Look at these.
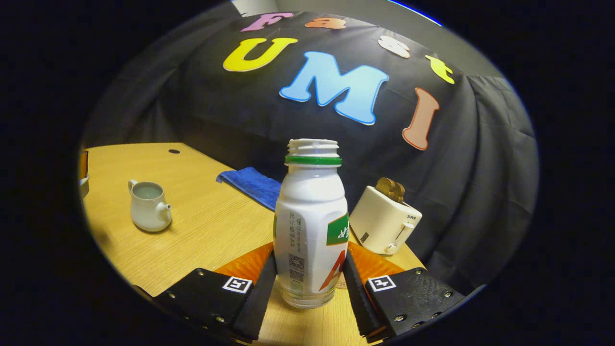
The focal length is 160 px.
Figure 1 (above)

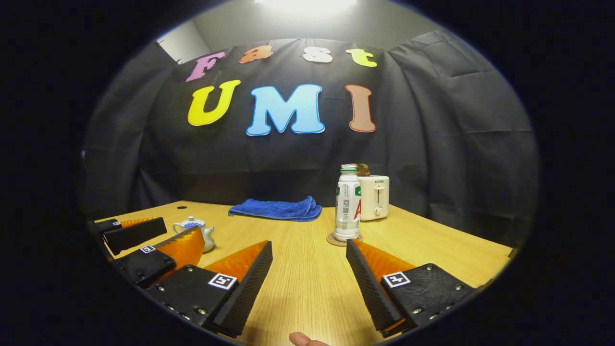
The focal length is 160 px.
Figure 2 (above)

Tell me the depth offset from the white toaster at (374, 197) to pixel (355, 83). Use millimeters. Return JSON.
{"estimate_mm": 214}
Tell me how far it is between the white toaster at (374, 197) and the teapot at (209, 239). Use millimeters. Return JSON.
{"estimate_mm": 480}
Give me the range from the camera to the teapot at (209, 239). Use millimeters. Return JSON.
{"estimate_mm": 253}
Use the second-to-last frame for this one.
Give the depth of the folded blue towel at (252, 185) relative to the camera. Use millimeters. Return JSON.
{"estimate_mm": 463}
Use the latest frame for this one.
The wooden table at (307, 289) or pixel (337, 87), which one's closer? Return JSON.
{"estimate": "wooden table at (307, 289)"}
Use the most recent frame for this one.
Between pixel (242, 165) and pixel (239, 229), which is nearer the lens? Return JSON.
{"estimate": "pixel (239, 229)"}
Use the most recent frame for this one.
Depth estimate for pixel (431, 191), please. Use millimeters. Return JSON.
{"estimate_mm": 615}
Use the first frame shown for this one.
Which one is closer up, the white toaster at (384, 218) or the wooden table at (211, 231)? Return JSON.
{"estimate": "wooden table"}
